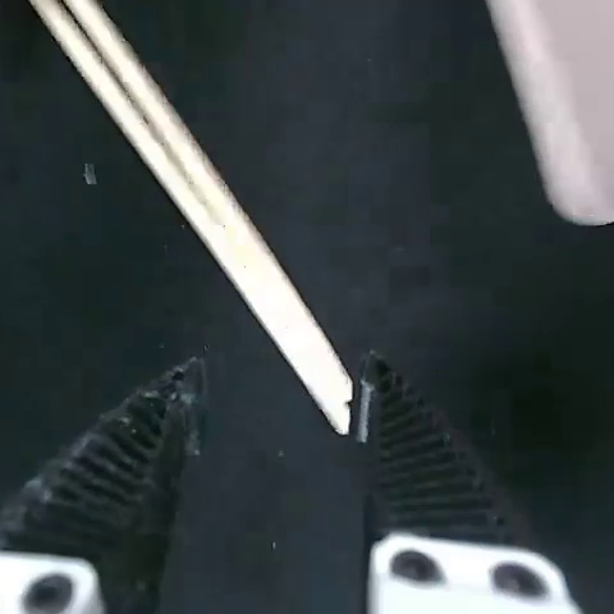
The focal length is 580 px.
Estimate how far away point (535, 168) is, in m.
0.21
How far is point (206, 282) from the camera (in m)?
0.21
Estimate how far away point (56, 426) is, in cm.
21.6
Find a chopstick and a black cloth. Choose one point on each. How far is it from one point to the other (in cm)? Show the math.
Chopstick: at (105, 60), depth ≈ 18.8 cm
Black cloth: at (17, 293), depth ≈ 20.4 cm
Difference in the image plane ≈ 8.3 cm
Depth difference = 20.4 - 18.8 = 1.6 cm
Straight-line distance = sqrt(difference in the image plane^2 + depth difference^2) = sqrt(8.3^2 + 1.6^2) = 8.5 cm
